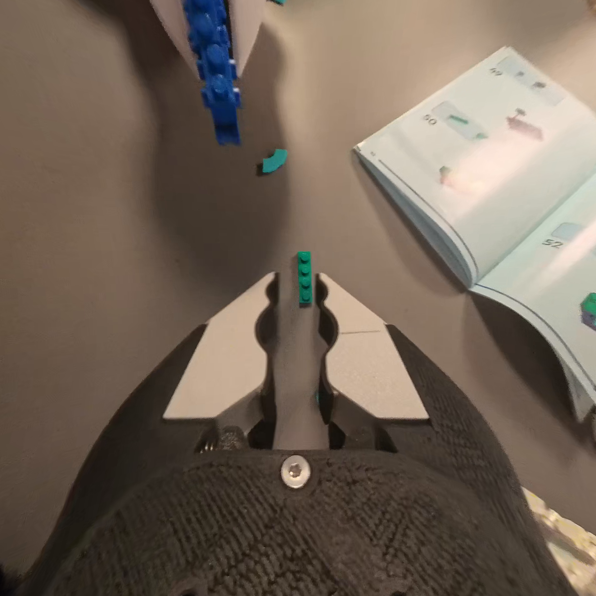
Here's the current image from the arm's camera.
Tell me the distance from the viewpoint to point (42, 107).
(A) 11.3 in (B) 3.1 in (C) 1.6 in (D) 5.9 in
(D) 5.9 in
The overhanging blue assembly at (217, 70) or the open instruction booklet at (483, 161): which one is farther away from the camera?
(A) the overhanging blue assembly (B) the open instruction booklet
(B) the open instruction booklet
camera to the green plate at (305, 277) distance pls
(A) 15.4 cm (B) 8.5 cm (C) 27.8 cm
(A) 15.4 cm
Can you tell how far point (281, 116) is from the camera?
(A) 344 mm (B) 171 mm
(B) 171 mm
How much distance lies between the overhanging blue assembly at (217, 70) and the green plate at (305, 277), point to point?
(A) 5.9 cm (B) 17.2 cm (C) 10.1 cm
(C) 10.1 cm
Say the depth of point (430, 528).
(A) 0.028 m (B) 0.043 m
(B) 0.043 m
